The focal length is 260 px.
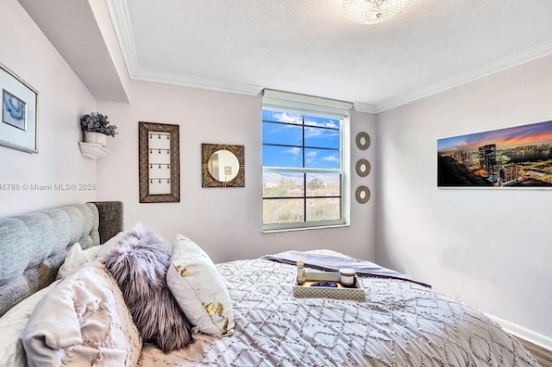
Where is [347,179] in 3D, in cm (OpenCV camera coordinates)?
(97, -5, 360)

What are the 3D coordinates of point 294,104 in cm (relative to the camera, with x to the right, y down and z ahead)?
(23, -96, 324)

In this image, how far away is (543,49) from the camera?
7.08 ft

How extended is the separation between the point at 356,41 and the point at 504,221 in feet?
6.87

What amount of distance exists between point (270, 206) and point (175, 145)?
1.28 meters

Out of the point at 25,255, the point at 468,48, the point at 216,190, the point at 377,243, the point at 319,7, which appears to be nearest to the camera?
the point at 25,255

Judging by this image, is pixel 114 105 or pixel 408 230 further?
pixel 408 230

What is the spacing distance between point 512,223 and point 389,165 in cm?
145

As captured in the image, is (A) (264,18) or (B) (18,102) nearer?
(B) (18,102)

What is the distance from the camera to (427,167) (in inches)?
121

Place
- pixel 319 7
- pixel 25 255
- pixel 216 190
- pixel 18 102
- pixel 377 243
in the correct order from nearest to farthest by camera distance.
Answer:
pixel 25 255, pixel 18 102, pixel 319 7, pixel 216 190, pixel 377 243

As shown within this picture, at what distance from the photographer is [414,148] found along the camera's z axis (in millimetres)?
3222

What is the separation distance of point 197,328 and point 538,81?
123 inches

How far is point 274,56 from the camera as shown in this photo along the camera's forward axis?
2292 mm

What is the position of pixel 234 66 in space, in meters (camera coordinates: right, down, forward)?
(-0.39, -1.09, 2.48)

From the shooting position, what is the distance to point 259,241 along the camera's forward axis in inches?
120

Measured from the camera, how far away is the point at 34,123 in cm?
124

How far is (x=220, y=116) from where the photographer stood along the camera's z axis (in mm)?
2874

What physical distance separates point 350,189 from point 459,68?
5.71 ft

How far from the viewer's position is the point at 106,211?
2.13 m

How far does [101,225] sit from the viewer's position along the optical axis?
2082 millimetres

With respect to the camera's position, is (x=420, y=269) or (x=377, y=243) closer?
(x=420, y=269)

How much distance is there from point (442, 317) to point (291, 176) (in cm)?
229
